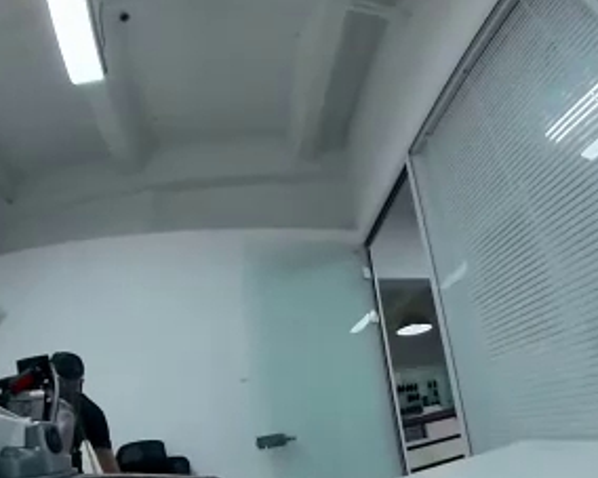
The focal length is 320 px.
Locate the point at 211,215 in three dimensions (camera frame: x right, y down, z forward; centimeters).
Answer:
(-64.6, -18.1, 255.8)

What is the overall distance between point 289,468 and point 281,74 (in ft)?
8.943

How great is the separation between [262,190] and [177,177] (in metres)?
0.687

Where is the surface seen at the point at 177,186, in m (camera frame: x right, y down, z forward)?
(-0.948, -0.429, 2.705)

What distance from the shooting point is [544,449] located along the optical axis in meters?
0.487

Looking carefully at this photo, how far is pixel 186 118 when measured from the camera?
109.98 inches

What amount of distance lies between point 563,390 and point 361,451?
4.886 ft

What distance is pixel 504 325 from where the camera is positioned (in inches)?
32.57

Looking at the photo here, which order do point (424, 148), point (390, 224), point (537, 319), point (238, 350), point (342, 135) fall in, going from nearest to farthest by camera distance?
point (537, 319) → point (424, 148) → point (238, 350) → point (390, 224) → point (342, 135)

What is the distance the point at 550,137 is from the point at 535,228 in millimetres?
264

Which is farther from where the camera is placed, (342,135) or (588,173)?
(342,135)

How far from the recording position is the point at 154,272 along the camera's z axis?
227.5 cm

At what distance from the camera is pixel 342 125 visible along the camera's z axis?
293.5 centimetres

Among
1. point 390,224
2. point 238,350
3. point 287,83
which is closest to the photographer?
point 238,350

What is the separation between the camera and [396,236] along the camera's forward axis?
2.347 m

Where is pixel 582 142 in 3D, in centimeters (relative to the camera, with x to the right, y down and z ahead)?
(65.7, -30.3, 61.0)

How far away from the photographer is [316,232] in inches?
97.30

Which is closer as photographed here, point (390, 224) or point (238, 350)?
point (238, 350)

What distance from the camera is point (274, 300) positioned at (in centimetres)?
217.5

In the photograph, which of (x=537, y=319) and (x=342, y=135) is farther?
(x=342, y=135)

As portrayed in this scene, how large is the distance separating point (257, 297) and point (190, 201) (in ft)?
3.206

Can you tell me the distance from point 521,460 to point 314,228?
7.131ft

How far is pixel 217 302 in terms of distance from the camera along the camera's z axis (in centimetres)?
216.3
